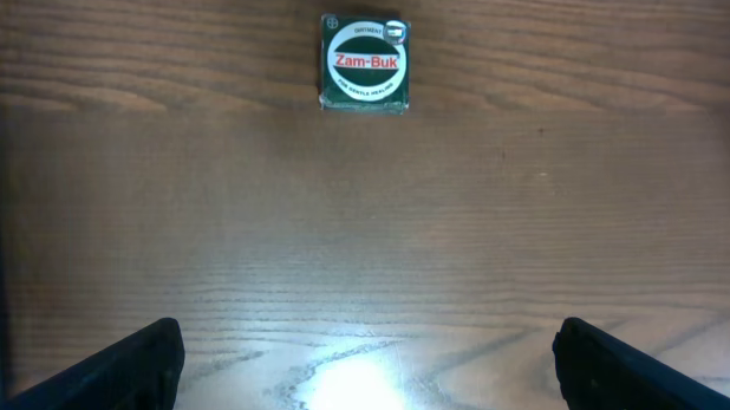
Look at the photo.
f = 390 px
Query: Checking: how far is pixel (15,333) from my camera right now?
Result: I'd say 271 millimetres.
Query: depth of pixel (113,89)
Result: Around 274 millimetres.
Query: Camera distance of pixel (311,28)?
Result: Roughly 289 millimetres from the viewpoint.
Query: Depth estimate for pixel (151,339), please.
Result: Looks like 84 millimetres.
